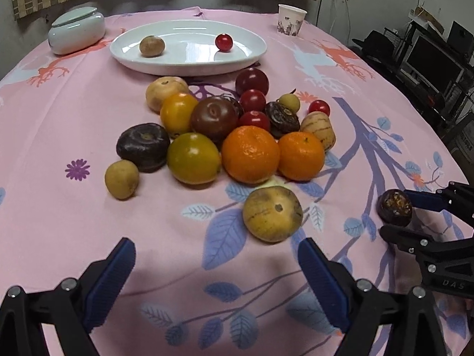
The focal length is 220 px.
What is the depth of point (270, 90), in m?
0.27
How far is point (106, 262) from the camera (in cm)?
8.5
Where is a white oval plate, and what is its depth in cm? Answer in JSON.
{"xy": [191, 52], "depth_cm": 31.9}
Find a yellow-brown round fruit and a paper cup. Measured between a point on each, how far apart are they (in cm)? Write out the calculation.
Yellow-brown round fruit: at (272, 213), depth ≈ 13.6 cm
Paper cup: at (292, 16), depth ≈ 39.4 cm
Offset across the image ≈ 43.2 cm
Depth offset = 39.4 − 13.6 = 25.8 cm
Straight-line distance = √(offset across the image² + depth offset²) = √(43.2² + 25.8²) = 50.3 cm
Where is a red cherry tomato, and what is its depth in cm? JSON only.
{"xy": [252, 100], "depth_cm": 21.7}
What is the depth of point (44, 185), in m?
0.16
